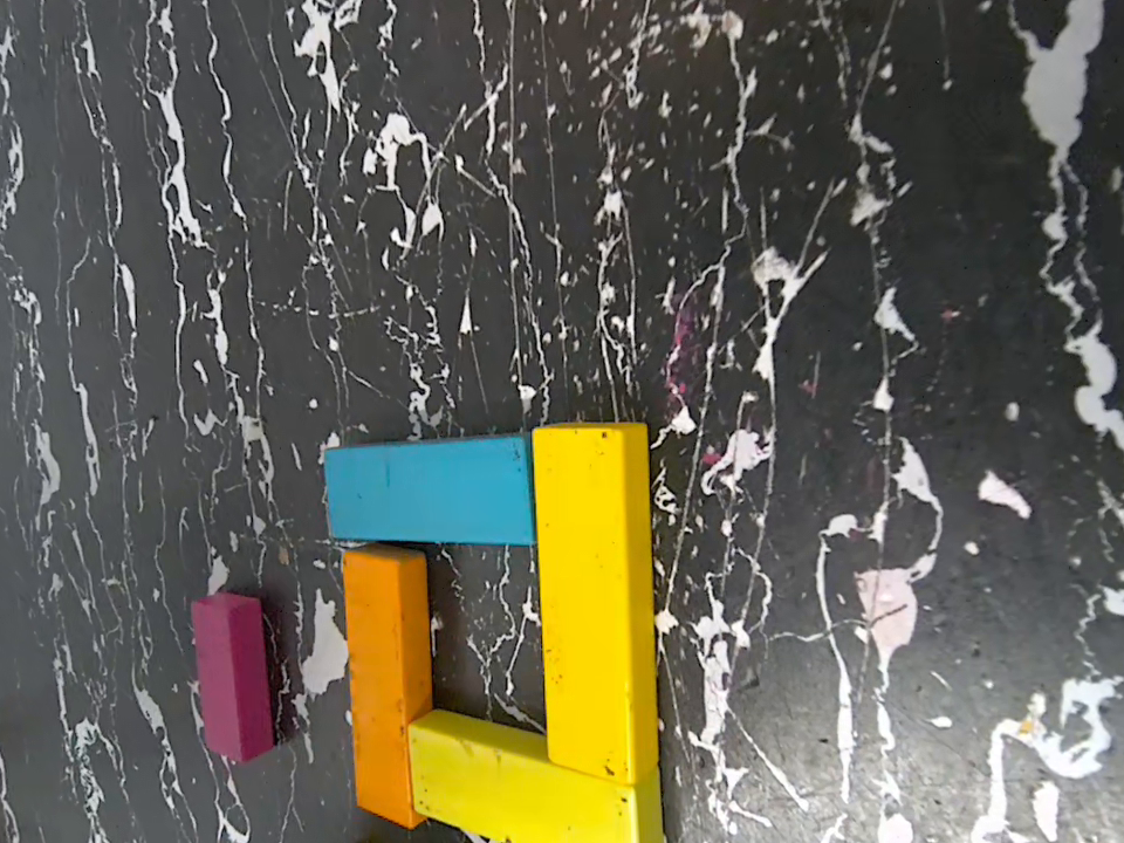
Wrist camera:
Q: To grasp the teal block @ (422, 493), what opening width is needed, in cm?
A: 2.9 cm
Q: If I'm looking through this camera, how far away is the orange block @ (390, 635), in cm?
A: 26.1 cm
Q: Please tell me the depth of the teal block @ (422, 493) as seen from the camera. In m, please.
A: 0.246 m
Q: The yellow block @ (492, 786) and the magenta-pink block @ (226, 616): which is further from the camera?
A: The magenta-pink block
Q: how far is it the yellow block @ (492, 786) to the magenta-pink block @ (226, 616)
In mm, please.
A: 145 mm
